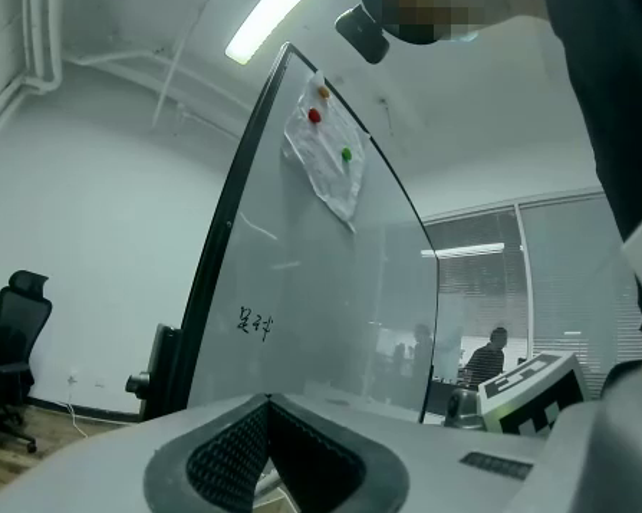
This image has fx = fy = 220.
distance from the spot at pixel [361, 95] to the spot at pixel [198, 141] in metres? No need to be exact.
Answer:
1.8 m
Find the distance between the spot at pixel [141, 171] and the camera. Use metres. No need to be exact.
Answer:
1.6 m
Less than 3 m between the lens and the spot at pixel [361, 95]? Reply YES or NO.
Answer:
YES
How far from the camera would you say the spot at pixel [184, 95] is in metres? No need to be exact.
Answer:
1.8 m
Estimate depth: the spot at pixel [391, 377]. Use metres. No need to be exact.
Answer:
0.5 m
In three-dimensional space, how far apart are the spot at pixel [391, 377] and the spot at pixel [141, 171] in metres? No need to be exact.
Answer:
2.4 m
